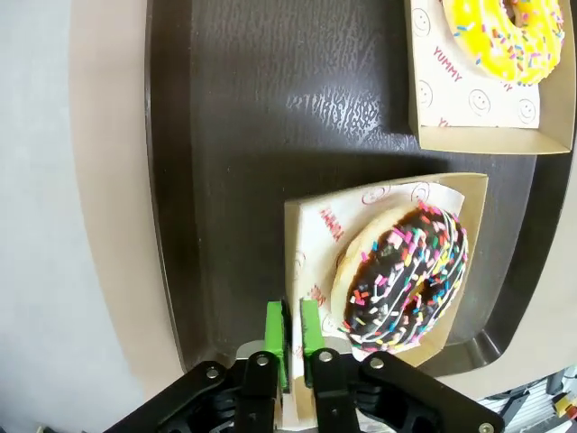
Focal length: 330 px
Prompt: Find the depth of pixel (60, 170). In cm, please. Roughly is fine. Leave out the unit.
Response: 19

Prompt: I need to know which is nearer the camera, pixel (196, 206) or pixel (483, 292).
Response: pixel (196, 206)

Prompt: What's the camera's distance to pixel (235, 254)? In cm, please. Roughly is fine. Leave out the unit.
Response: 22

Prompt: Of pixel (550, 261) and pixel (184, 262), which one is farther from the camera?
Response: pixel (550, 261)

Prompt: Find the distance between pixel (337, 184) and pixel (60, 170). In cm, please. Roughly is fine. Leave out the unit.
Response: 19

